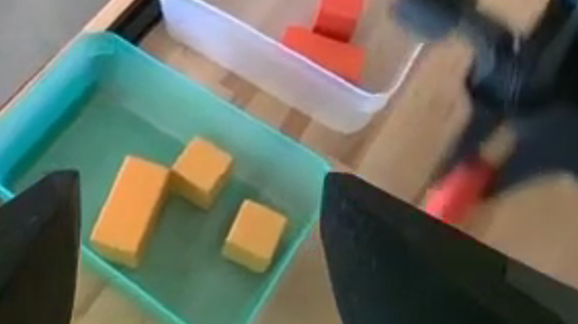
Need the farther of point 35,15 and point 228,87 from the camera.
point 35,15

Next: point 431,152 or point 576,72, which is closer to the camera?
point 576,72

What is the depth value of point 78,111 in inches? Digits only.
17.8

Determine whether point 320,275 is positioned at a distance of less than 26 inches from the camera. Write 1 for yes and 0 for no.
1

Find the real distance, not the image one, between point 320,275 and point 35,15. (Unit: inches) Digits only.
51.2

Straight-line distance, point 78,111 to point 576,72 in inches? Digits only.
11.9

